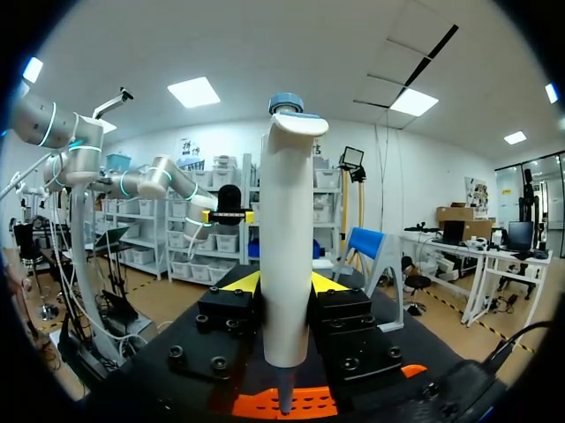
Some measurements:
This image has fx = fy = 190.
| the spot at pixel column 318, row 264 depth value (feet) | 3 |
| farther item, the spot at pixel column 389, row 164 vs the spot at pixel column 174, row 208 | spot at pixel column 389, row 164 |
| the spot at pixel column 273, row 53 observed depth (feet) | 5 |
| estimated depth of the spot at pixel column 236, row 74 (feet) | 6 |
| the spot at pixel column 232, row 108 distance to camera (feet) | 8 |
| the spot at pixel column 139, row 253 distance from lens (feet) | 7 |
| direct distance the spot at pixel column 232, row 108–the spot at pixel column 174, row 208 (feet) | 6 |
